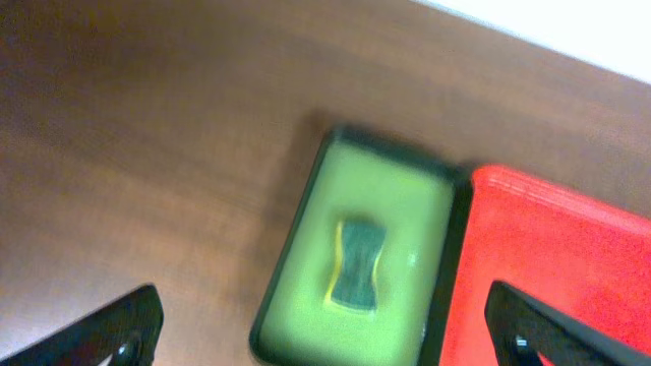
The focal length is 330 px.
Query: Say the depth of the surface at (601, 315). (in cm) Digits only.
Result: 39.8
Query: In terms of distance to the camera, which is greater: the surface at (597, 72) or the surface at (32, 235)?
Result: surface at (597, 72)
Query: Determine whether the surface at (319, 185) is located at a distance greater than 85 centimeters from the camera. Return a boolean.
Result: false
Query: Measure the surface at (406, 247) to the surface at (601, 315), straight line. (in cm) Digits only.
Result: 25.4
